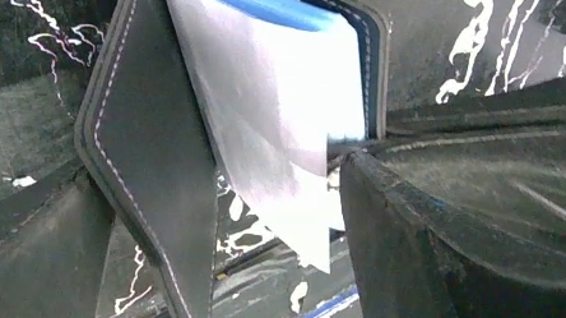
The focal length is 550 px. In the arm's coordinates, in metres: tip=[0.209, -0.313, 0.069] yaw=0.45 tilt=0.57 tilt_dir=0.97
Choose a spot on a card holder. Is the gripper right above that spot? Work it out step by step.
Card holder: pixel (145, 153)
Spot straight below the gripper: (191, 113)
Offset right in the picture ≈ -0.022 m
Offset up in the picture ≈ 0.010 m, after correcting for the viewing angle (in raw pixels, the point is below the landing spot)
Picture right, in the arm's axes = (cos(yaw), sin(yaw)) = (cos(0.45), sin(0.45)) = (0.900, 0.435)
Picture up, in the arm's axes = (-sin(yaw), cos(yaw)) = (-0.435, 0.900)
Move = offset right × picture right + offset up × picture up = -0.022 × (0.900, 0.435) + 0.010 × (-0.435, 0.900) = (-0.024, -0.001) m
Target = tip + move = (0.209, -0.313) + (-0.024, -0.001) = (0.185, -0.314) m
Length of the move = √((-0.024)² + (-0.001)²) = 0.024 m
Lined up (within 0.02 m)? 0.024 ≥ 0.02, so no
